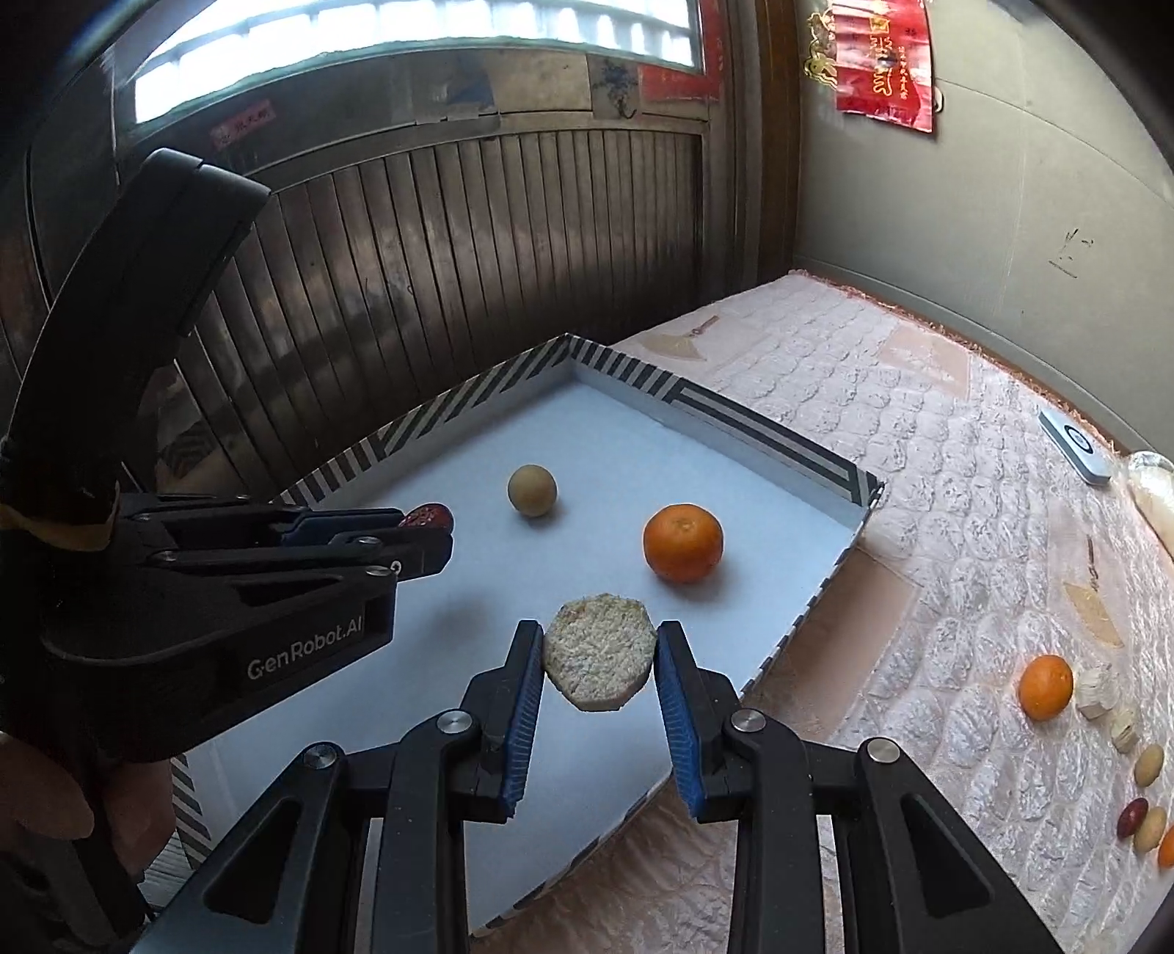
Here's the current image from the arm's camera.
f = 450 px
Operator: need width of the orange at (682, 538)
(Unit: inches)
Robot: 1.3in
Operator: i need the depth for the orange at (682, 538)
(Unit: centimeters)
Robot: 17.8cm
